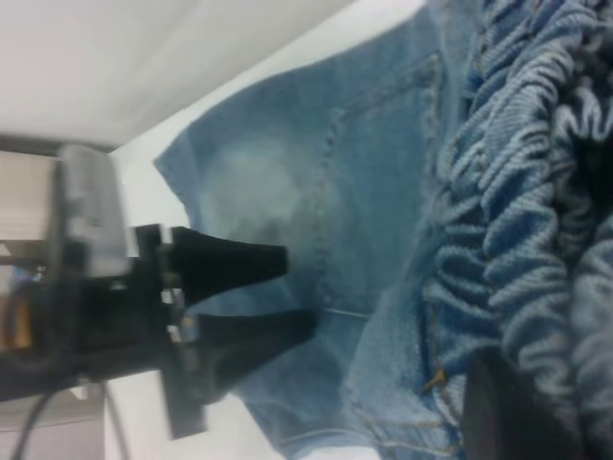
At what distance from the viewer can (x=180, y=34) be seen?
1.865 ft

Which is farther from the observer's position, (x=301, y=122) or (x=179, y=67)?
(x=179, y=67)

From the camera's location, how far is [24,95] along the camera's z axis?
734 millimetres

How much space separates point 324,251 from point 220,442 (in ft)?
0.90

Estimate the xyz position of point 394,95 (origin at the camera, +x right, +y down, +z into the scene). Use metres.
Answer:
(0.047, -0.072, 0.300)

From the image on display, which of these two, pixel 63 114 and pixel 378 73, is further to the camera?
pixel 63 114

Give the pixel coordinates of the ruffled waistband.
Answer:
(522,221)

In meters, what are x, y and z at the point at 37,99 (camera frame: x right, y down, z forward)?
(-0.335, -0.172, 0.746)

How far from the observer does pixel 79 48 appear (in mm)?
603

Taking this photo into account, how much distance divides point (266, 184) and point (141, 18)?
0.838 feet

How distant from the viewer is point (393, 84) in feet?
0.99

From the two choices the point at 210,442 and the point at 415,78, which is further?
the point at 210,442

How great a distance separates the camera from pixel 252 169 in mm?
401

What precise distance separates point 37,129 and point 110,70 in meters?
0.28

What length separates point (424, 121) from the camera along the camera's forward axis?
0.28m

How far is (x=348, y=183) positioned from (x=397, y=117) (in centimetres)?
5.0

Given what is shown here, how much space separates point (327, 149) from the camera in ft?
1.13

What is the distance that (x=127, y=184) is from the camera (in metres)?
0.83
